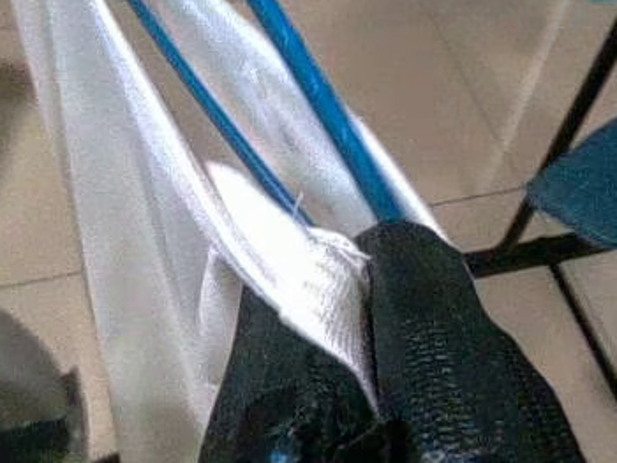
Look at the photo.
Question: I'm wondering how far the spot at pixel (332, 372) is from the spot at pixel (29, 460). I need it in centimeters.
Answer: 57.1cm

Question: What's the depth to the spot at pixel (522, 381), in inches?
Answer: 2.6in

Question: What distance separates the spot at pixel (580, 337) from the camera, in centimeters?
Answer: 105.3cm

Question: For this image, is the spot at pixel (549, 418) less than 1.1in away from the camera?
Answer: No

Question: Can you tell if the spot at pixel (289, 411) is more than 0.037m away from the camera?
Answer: Yes

